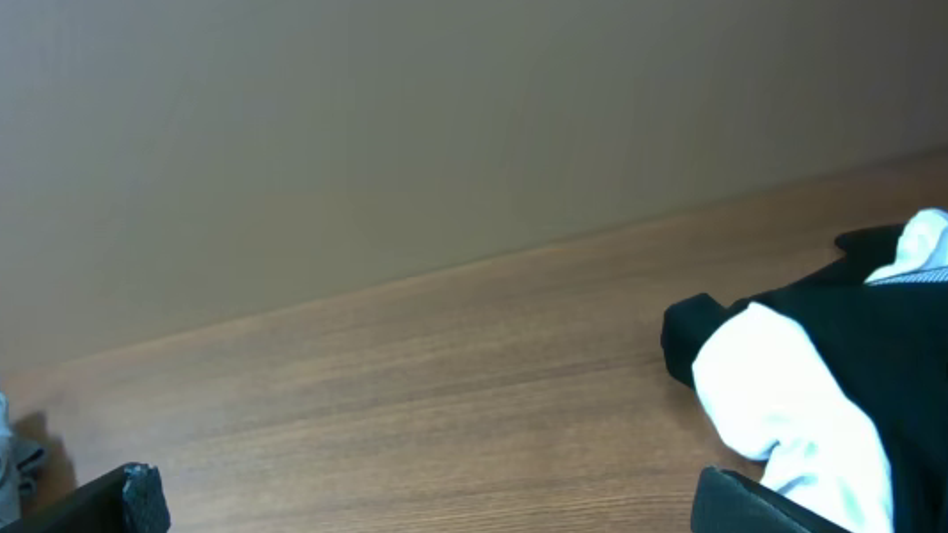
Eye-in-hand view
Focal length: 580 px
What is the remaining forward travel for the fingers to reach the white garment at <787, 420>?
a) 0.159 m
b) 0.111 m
a) 0.159 m
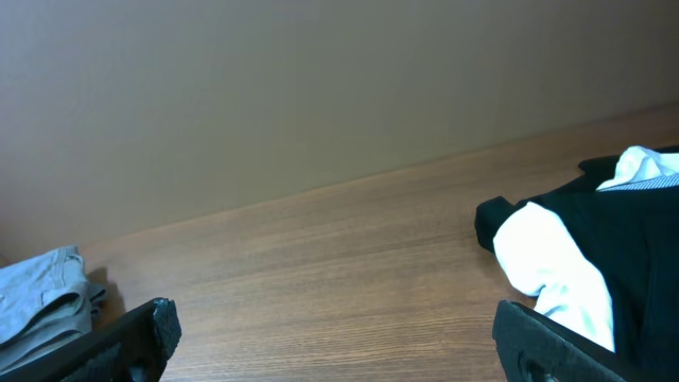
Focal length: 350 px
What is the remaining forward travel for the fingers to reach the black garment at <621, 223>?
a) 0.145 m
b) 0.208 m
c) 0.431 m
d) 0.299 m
b) 0.208 m
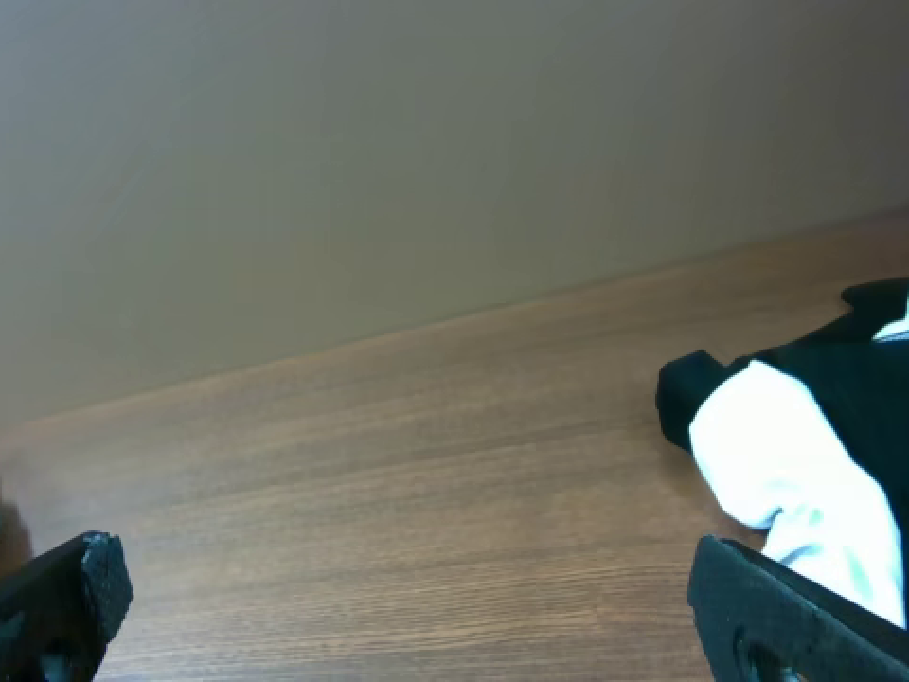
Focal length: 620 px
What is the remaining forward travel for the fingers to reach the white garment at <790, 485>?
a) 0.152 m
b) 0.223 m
a) 0.152 m
